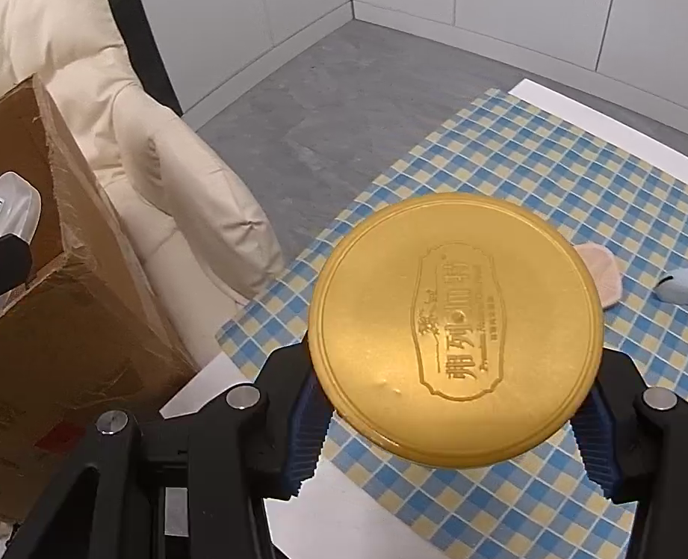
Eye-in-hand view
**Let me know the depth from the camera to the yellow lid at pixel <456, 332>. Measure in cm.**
8.4

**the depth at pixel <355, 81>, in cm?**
127.9

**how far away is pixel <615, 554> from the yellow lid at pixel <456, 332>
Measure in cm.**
28.9

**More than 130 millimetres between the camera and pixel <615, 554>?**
Yes

